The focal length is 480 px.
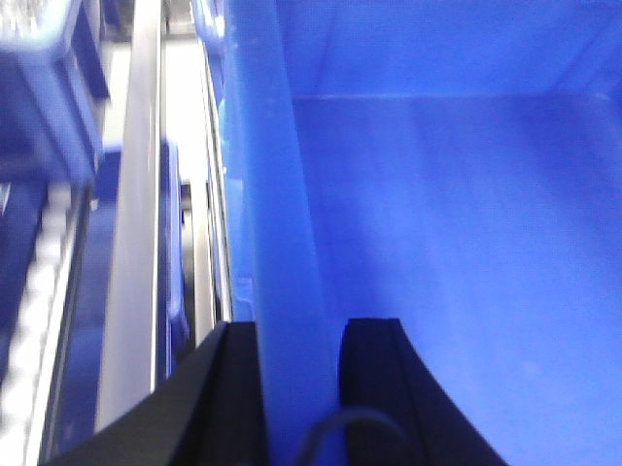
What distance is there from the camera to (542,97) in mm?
371

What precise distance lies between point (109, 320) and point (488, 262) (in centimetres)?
28.1

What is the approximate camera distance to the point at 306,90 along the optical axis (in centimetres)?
33.7

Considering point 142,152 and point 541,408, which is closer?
point 541,408

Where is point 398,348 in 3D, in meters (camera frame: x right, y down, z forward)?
(0.019, 0.027, 0.095)

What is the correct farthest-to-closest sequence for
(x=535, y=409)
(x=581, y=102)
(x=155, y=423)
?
1. (x=581, y=102)
2. (x=535, y=409)
3. (x=155, y=423)

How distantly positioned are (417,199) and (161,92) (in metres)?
0.356

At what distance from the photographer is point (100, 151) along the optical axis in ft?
1.691

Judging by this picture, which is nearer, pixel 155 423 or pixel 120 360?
pixel 155 423

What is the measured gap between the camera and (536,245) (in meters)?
0.315

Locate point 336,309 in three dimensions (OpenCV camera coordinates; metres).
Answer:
(0.021, 0.058, 0.282)

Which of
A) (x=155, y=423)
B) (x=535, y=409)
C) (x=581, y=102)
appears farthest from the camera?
(x=581, y=102)

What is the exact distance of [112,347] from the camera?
0.355 metres

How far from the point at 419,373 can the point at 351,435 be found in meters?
0.020

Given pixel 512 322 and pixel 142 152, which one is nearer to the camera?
pixel 512 322

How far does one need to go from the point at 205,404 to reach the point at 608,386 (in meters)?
0.283

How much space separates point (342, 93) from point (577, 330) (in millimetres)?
215

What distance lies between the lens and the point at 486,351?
277mm

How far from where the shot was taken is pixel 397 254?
297 mm

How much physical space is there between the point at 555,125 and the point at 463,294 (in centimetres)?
16.2

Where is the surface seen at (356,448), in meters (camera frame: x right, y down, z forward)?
(0.008, 0.036, 0.072)

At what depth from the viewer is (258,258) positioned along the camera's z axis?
0.383 feet

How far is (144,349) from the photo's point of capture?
358 mm
